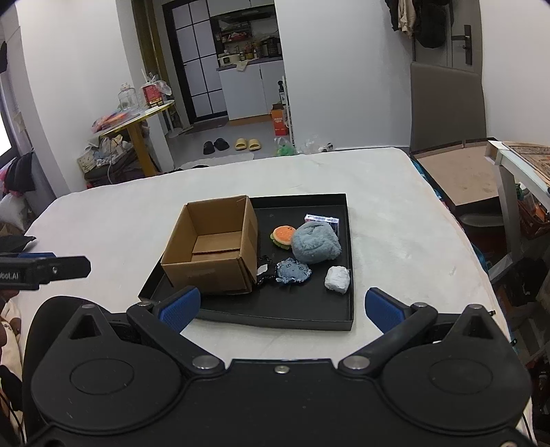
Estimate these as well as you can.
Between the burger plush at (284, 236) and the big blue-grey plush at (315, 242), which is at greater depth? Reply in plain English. Comparing the burger plush at (284, 236) with the big blue-grey plush at (315, 242), the object at greater depth is the burger plush.
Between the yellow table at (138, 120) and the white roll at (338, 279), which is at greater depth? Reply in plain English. Comparing the yellow table at (138, 120) with the white roll at (338, 279), the object at greater depth is the yellow table.
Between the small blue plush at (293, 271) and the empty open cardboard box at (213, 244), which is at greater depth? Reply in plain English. Comparing the small blue plush at (293, 271) with the empty open cardboard box at (213, 244), the object at greater depth is the empty open cardboard box.
